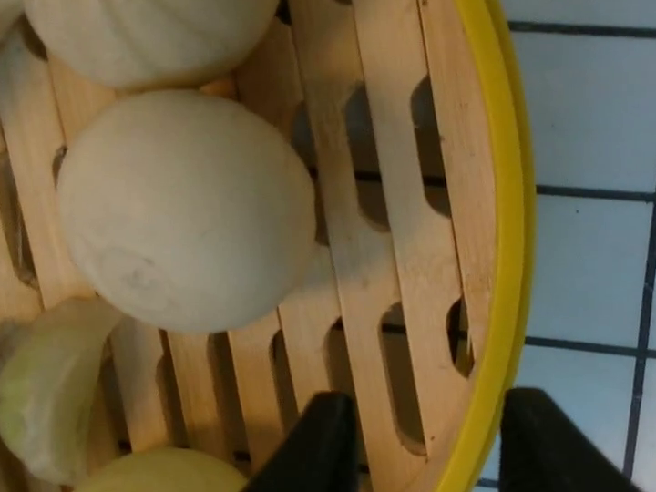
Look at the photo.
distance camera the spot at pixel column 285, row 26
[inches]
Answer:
Looks like 7.2 inches.
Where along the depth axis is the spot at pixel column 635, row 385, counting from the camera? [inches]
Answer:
Approximately 8.1 inches.
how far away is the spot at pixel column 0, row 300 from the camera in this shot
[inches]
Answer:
Looks like 8.1 inches.
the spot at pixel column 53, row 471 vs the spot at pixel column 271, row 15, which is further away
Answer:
The spot at pixel column 53, row 471 is further.
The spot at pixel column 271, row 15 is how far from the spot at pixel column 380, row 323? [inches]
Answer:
2.8 inches or so.
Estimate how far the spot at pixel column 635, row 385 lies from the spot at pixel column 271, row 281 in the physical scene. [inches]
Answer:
Approximately 4.2 inches.
